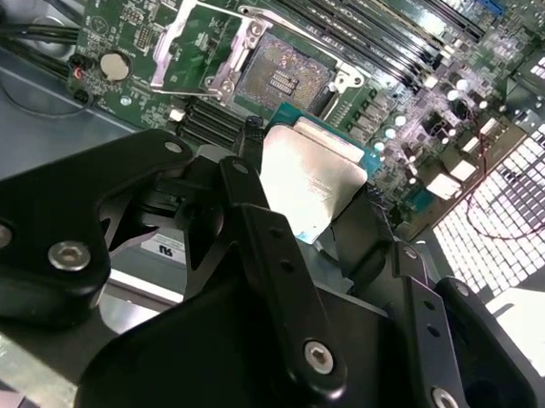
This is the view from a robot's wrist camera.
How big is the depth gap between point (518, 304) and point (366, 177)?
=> 7.2 cm
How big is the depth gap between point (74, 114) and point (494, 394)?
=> 19.0 cm
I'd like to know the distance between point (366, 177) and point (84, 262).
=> 11.0 cm
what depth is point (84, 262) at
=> 6.2 cm
